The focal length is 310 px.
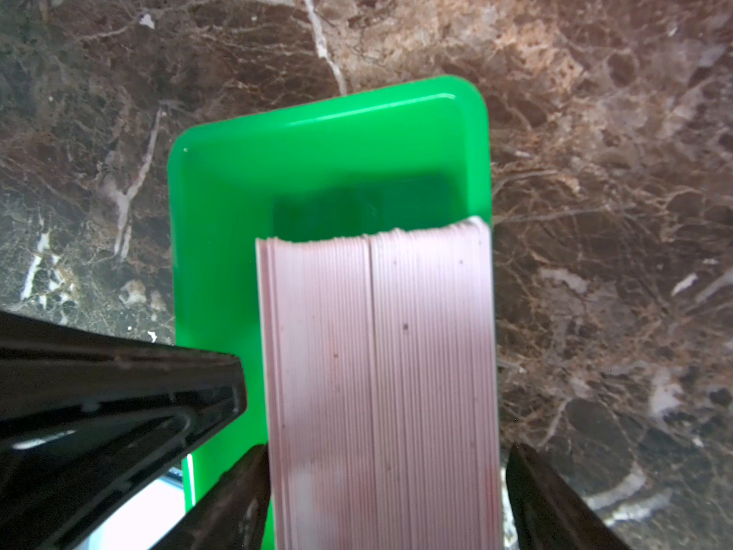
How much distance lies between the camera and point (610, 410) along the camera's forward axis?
9.9 centimetres

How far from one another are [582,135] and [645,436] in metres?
0.10

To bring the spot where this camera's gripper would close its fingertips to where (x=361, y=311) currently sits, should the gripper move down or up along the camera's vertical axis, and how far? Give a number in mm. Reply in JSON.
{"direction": "up", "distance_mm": 45}

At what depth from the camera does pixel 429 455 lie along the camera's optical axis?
70 millimetres

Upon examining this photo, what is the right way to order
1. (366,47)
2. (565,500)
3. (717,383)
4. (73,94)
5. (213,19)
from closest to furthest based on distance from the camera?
(565,500)
(717,383)
(366,47)
(213,19)
(73,94)

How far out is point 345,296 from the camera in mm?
77

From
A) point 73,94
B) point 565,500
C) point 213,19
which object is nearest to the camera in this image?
point 565,500

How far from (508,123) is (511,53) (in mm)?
23

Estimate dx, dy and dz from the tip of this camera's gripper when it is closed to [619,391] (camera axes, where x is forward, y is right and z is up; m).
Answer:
(0.005, 0.079, 0.016)

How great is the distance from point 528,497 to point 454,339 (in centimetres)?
4.7

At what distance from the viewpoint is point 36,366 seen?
65 millimetres

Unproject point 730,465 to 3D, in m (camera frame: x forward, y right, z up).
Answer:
(0.090, 0.117, -0.057)

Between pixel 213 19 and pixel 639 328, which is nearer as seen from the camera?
pixel 639 328

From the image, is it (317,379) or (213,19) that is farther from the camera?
(213,19)

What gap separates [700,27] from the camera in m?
0.09

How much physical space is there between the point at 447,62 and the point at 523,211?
0.198ft

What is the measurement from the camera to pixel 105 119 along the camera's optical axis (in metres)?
0.17

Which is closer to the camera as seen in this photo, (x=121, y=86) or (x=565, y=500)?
(x=565, y=500)

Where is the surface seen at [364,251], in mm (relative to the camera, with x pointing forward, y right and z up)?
(75, 0, 5)

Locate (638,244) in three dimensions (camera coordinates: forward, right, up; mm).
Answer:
(98, 92, 10)

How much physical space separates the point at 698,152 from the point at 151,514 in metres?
0.27

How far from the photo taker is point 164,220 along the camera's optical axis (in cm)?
15.6

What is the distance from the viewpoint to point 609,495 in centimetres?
9.9

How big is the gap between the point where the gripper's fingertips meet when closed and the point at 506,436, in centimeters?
4.7

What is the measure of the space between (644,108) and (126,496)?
181 mm

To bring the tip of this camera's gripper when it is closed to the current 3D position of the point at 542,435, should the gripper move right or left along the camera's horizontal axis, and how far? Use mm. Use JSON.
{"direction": "right", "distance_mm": 56}

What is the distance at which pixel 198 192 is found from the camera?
10.4cm
